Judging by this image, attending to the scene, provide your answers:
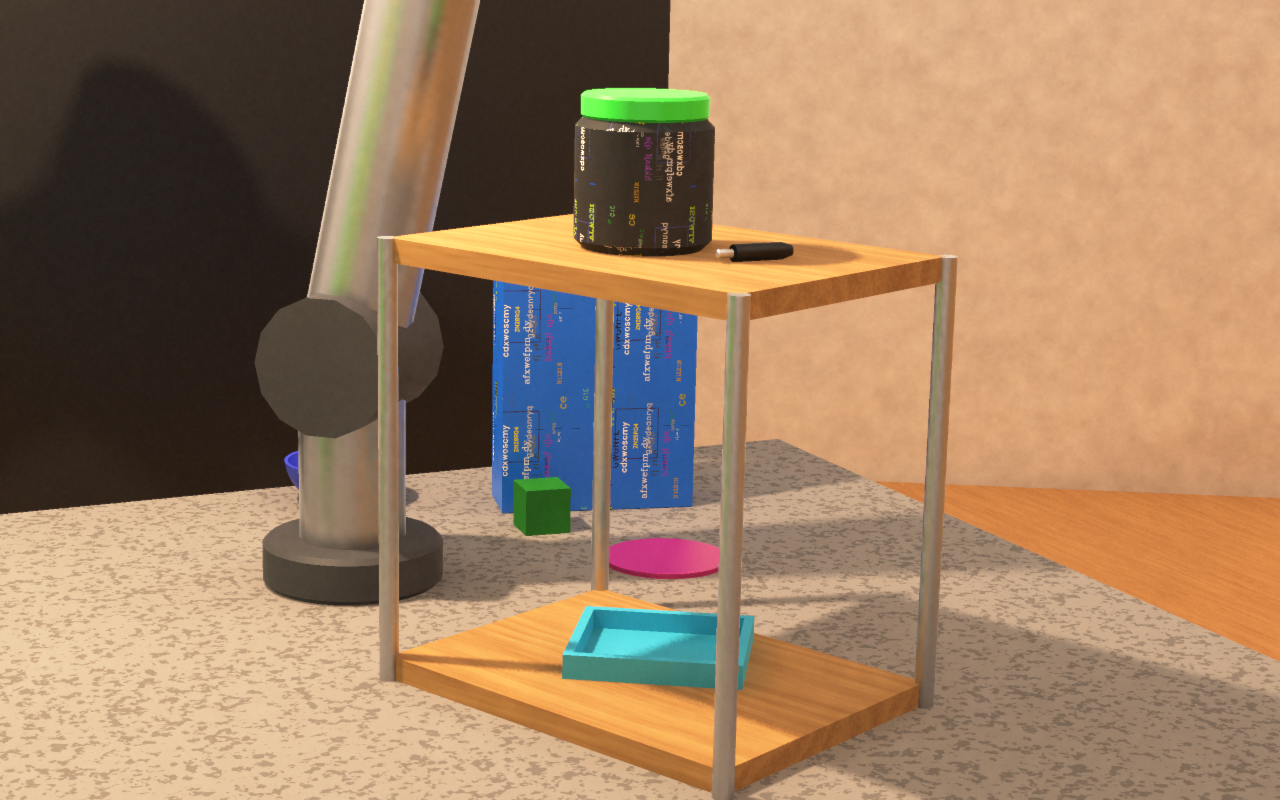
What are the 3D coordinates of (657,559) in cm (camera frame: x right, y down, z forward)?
(1.4, 12.5, 167.8)

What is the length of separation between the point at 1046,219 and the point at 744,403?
3934 mm

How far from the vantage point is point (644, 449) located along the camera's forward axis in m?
1.826

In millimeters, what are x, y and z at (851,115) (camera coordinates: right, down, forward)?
(493, -663, 4972)

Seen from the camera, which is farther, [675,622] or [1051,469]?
[1051,469]

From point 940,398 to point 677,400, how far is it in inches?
20.13

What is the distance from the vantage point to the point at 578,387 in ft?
5.910

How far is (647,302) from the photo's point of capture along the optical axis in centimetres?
121.4

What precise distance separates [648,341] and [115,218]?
0.579 metres

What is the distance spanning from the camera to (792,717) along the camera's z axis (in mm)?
1316

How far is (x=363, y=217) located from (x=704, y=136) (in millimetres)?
327

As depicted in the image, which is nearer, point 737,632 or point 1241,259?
point 737,632

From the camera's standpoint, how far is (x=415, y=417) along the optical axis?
7.313ft

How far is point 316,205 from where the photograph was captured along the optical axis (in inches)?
84.04

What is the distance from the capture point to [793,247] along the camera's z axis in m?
1.345

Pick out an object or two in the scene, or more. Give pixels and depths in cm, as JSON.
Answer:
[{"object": "coaster", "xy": [664, 558], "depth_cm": 168.1}, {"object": "block", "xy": [541, 506], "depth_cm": 174.6}]

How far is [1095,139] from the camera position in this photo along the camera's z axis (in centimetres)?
493.7

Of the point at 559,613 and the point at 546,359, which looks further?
the point at 546,359
